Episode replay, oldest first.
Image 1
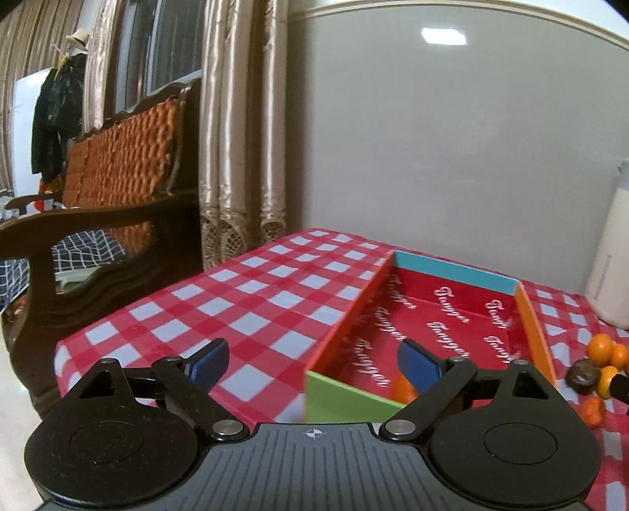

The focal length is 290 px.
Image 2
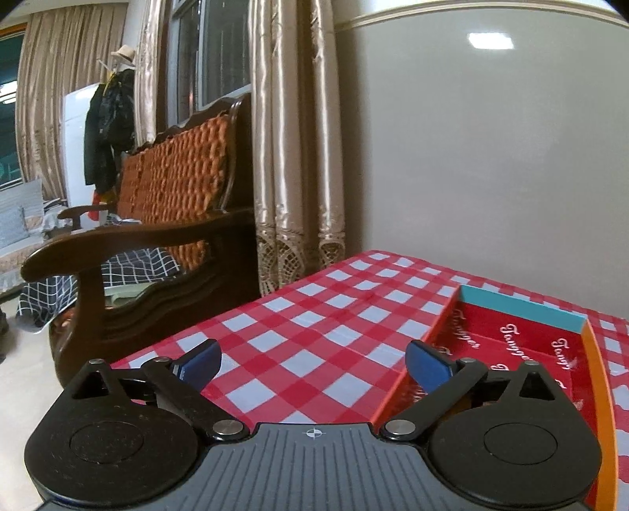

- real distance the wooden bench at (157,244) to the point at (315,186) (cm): 36.1
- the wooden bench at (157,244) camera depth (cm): 55.9
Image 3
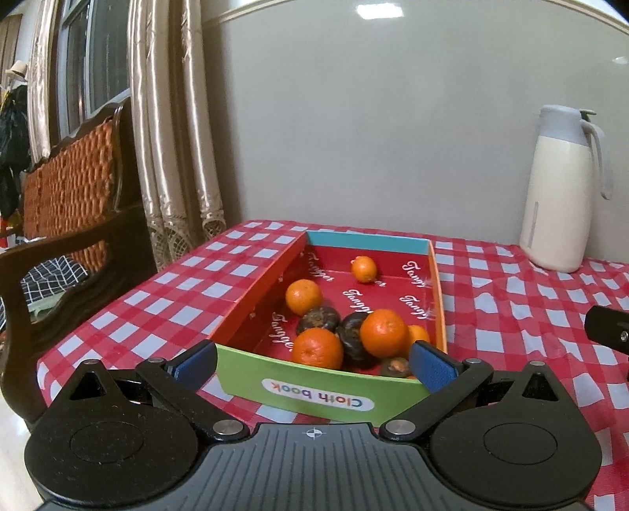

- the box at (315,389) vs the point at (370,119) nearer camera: box at (315,389)
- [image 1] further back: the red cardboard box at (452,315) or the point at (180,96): point at (180,96)
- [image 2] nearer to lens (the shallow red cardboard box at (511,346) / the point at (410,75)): shallow red cardboard box at (511,346)
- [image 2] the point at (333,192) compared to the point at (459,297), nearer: point at (459,297)
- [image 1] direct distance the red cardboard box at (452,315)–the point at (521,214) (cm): 29.1
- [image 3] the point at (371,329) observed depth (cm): 21.7
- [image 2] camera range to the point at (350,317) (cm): 35.5
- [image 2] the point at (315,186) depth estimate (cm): 61.9
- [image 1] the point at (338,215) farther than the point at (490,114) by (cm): 24.3
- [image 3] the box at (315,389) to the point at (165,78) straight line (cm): 68.0
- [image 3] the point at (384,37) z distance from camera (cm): 41.8
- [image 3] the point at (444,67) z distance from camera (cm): 40.4
